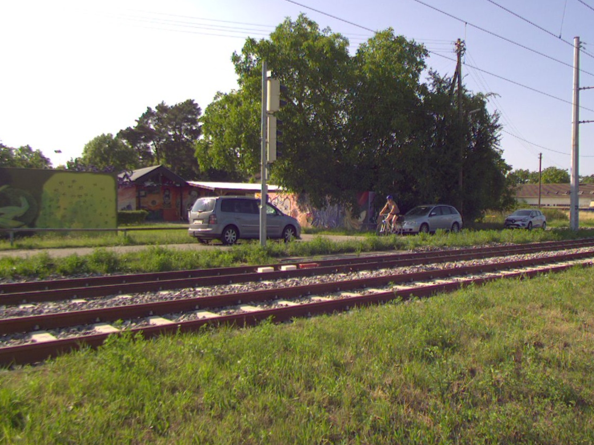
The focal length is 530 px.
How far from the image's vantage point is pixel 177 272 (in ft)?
34.2

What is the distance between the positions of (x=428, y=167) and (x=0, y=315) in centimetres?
2797

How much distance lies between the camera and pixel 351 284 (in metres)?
8.96

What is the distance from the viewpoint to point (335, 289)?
28.3 ft

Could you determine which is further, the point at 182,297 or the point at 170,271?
the point at 170,271

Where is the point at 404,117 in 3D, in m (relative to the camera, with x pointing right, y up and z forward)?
(6.13, 5.78, 29.89)

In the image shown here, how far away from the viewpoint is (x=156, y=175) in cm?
5144

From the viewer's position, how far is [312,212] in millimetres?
37085

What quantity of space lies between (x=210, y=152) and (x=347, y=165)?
28.3 feet

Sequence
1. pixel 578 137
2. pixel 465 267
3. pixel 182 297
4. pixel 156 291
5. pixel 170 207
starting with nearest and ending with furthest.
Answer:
1. pixel 182 297
2. pixel 156 291
3. pixel 465 267
4. pixel 578 137
5. pixel 170 207

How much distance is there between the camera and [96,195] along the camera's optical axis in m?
25.3

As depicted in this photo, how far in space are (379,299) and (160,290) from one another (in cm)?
348

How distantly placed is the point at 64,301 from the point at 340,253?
8418 mm

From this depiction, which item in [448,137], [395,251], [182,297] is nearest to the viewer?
[182,297]

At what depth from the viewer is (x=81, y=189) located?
24.9 metres

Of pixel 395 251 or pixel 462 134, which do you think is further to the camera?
pixel 462 134

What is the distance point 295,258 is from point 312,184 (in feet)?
58.7

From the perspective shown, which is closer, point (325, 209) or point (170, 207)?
point (325, 209)

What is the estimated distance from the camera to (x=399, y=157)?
3124cm

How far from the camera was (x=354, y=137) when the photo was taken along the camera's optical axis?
32321 millimetres

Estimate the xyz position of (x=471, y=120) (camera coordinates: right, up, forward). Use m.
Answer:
(11.58, 6.53, 34.39)

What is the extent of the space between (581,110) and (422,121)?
8912mm

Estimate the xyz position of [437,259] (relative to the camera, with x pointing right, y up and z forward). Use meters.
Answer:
(3.59, -0.90, 13.35)
